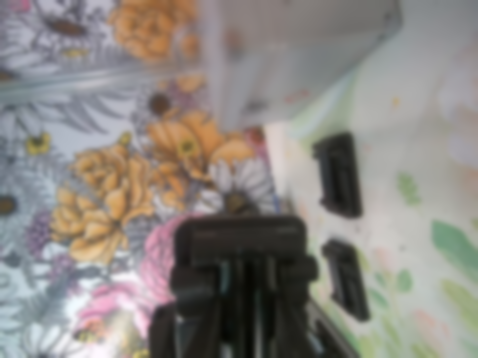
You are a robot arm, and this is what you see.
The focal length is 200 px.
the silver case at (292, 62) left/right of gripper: right
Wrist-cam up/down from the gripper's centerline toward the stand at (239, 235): up
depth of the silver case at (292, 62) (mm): 193
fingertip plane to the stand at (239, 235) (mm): 7
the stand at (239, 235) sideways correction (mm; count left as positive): 4
